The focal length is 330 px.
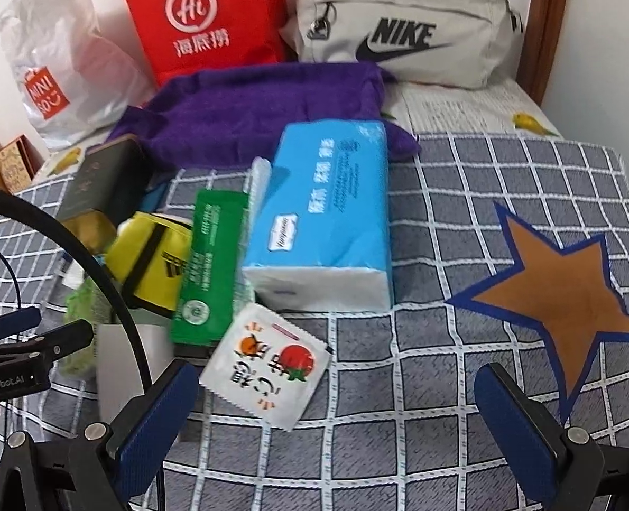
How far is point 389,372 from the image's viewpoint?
188 millimetres

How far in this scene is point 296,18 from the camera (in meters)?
0.42

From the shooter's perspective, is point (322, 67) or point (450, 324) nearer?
point (450, 324)

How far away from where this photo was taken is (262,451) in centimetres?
17.6

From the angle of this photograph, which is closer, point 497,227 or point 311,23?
point 497,227

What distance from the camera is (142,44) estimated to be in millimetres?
406

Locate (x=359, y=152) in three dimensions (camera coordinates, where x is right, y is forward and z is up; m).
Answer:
(0.033, 0.236, 0.078)

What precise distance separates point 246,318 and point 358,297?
7.3 cm

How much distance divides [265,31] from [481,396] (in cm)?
50.2

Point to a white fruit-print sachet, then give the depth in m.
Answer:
[267,364], 0.188 m

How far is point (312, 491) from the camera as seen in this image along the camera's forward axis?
15.0 cm

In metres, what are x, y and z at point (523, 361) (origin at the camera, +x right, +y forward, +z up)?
(0.139, 0.178, -0.070)

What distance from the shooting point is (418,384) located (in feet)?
0.58

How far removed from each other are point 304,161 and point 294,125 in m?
0.06

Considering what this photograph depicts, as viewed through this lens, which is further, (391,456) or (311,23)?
(311,23)

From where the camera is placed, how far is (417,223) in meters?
0.26

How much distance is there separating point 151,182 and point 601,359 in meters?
0.48

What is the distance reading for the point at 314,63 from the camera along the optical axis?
1.376 ft
